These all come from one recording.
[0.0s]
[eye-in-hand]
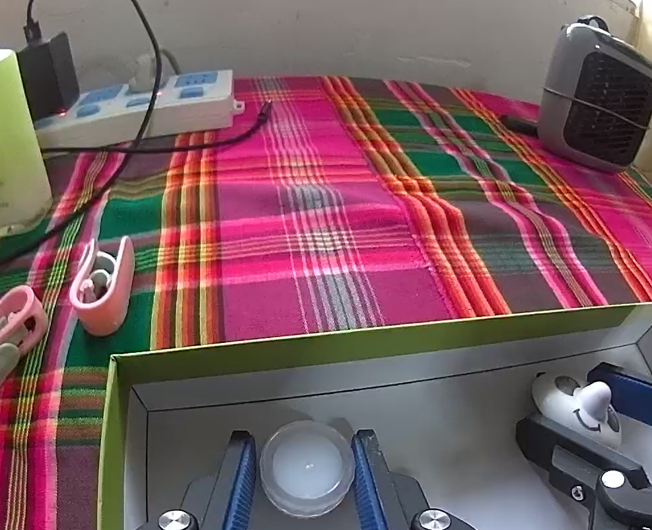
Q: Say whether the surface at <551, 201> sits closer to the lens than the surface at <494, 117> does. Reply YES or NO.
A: YES
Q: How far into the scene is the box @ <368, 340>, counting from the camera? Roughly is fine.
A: 5 inches
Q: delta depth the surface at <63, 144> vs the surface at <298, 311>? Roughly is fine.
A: 3 inches
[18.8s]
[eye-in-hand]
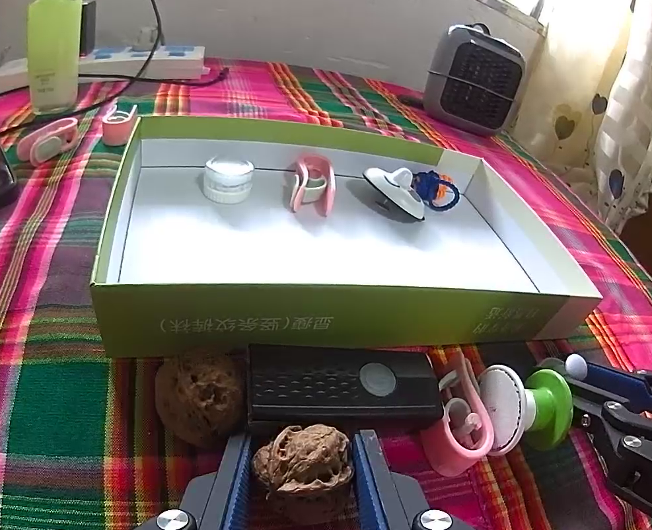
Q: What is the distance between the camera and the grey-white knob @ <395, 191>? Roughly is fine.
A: 9 inches
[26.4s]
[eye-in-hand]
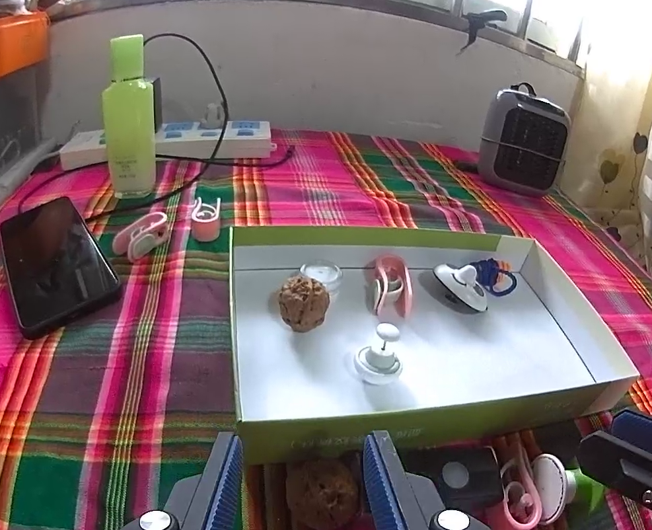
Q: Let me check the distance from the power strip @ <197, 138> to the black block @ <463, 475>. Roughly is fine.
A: 16 inches
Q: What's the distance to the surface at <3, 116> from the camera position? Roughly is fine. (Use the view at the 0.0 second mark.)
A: 6 inches
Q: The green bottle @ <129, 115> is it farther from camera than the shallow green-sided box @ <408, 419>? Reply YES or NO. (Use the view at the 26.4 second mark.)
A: YES
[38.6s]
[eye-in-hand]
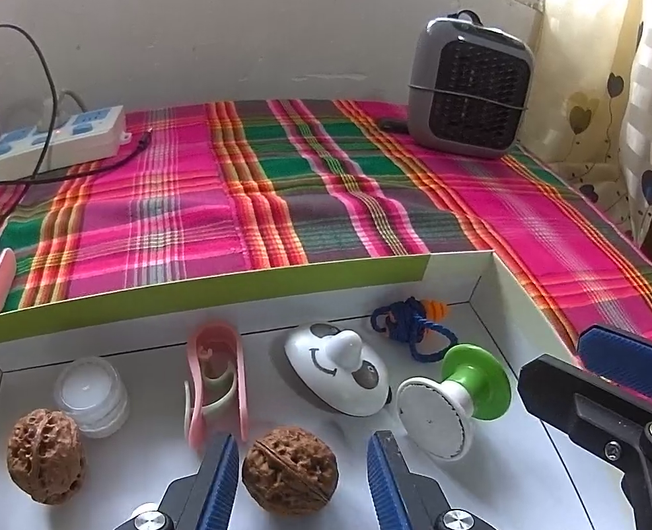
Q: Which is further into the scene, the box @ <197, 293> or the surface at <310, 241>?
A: The surface at <310, 241>
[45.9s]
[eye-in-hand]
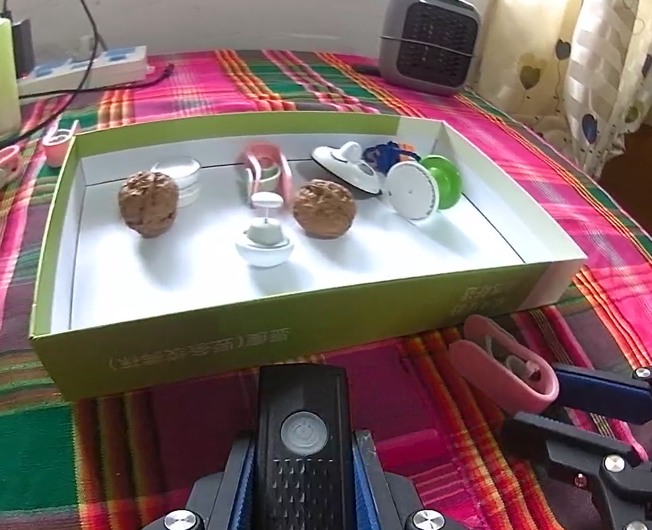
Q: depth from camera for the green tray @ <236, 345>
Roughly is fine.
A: 5 inches
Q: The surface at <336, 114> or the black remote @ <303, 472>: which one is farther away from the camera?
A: The surface at <336, 114>
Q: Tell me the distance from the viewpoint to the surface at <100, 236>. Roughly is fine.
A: 7 inches
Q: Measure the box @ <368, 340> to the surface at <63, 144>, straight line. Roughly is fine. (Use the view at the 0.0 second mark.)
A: 11 inches
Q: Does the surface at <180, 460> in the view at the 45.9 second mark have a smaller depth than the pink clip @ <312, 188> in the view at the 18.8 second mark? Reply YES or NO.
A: YES
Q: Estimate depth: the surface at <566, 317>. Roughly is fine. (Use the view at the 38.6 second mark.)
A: 8 inches
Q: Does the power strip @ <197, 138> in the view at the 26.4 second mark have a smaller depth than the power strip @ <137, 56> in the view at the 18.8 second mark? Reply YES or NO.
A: NO
